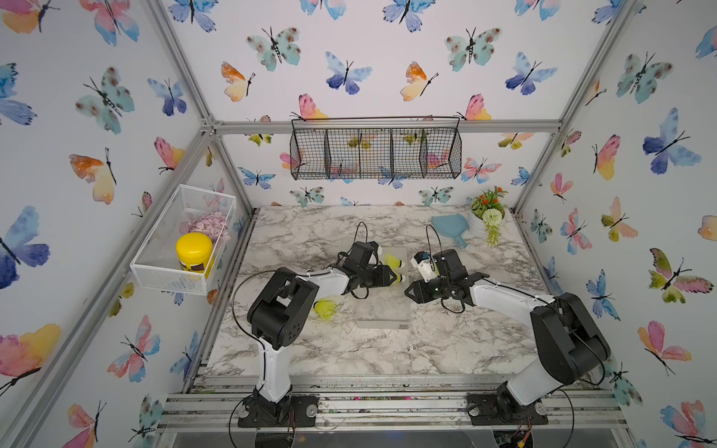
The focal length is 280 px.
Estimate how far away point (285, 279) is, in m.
0.55
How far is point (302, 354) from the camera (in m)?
0.85
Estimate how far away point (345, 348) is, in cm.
86.3
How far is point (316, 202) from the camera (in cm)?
124.7
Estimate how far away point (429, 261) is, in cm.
84.0
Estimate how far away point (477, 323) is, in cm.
91.4
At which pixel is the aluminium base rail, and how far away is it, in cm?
(396, 402), 77.9 cm
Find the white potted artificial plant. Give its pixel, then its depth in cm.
(488, 210), 102.1 cm
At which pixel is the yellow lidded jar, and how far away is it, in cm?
(194, 250), 64.1 cm
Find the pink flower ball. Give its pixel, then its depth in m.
(214, 225), 0.705 m
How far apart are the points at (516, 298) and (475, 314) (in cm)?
41.1
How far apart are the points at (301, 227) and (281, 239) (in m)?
0.10
